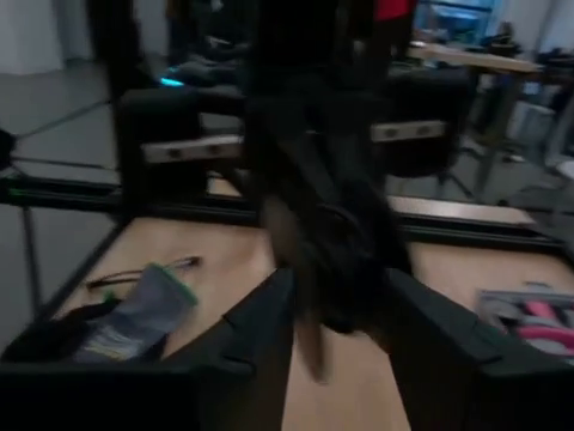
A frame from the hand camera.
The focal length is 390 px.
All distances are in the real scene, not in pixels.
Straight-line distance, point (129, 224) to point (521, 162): 159.0 inches.
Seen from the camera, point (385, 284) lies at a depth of 3.8 inches.
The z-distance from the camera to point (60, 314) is 17.2 inches.
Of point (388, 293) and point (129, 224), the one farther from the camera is point (129, 224).
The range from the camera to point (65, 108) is 151.7 inches.
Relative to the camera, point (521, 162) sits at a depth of 145.7 inches.
